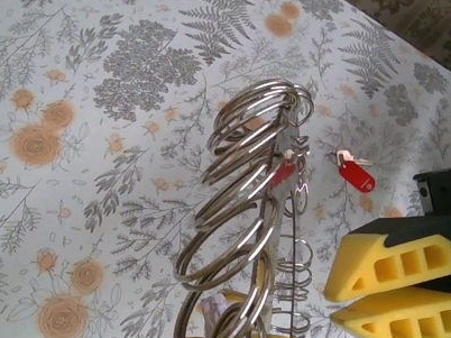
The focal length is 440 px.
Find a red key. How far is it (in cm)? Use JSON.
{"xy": [353, 173], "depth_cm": 52.7}
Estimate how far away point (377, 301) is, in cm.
21.5
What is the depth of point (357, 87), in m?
0.60
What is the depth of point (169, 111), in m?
0.50
